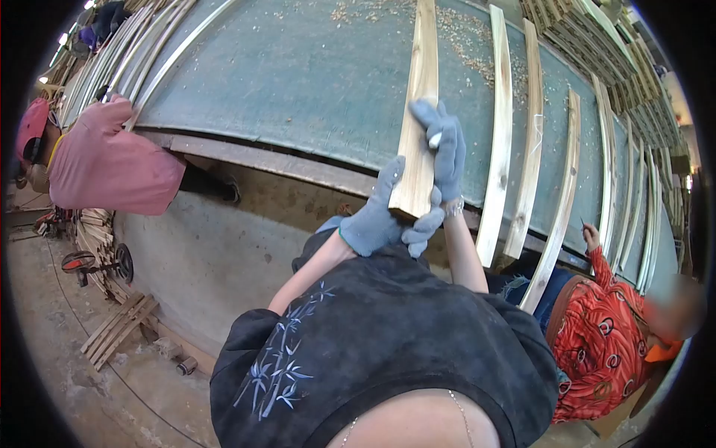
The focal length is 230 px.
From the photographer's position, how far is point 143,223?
1328 mm

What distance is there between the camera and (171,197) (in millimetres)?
658

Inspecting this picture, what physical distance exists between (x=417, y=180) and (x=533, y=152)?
506 millimetres

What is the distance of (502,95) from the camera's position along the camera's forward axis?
476 millimetres

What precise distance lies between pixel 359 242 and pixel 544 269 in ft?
1.888

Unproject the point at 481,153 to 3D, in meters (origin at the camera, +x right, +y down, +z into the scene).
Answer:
(0.333, -0.196, 0.533)

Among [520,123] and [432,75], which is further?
[520,123]

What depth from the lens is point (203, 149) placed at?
54.6 centimetres

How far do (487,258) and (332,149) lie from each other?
465 mm

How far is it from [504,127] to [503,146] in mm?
58

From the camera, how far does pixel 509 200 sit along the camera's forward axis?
0.536 metres

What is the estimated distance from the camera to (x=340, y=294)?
202 millimetres

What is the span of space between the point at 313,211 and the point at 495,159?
1.021 meters

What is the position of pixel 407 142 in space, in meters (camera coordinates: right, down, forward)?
(0.058, -0.098, 0.251)

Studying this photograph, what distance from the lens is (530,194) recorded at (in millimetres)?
492

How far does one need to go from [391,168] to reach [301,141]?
37.0 cm

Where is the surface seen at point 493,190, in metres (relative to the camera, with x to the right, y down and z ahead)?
(0.340, -0.088, 0.497)

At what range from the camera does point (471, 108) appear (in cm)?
52.2

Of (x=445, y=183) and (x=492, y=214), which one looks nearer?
(x=445, y=183)

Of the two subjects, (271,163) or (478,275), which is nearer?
(478,275)

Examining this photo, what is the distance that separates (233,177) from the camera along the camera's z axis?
1.251 metres

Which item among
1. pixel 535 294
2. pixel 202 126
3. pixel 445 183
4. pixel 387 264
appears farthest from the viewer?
pixel 202 126

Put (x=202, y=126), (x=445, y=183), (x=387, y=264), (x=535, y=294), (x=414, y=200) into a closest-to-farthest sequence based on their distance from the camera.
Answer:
(x=414, y=200)
(x=445, y=183)
(x=387, y=264)
(x=535, y=294)
(x=202, y=126)
